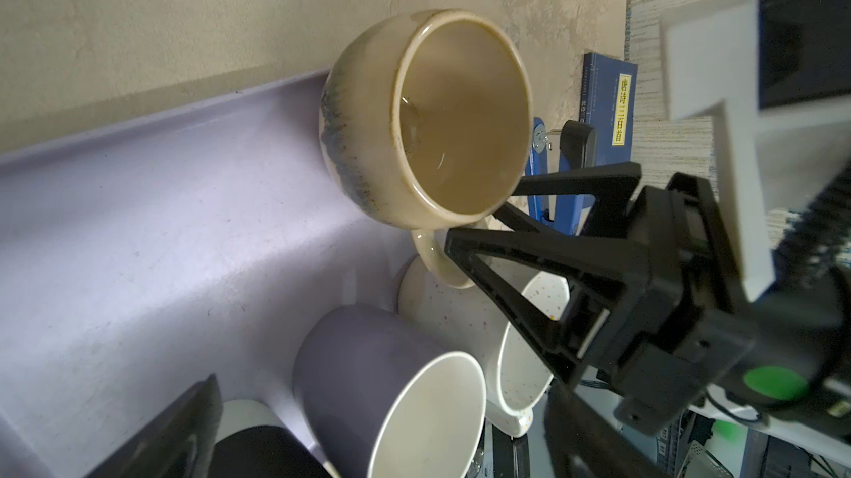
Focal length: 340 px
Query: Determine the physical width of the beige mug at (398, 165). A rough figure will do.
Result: Best guess: 4 inches.
